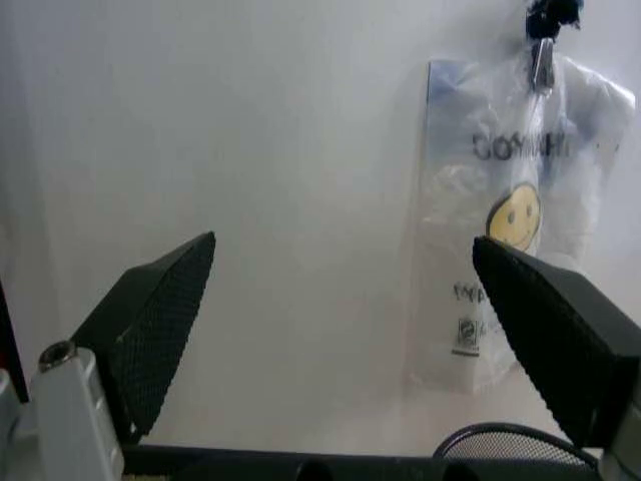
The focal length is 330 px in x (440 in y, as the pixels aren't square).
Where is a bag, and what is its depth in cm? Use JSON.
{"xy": [517, 165], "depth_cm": 41.6}
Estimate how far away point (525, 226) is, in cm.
45.7
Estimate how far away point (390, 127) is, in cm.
45.5
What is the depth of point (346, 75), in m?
0.439
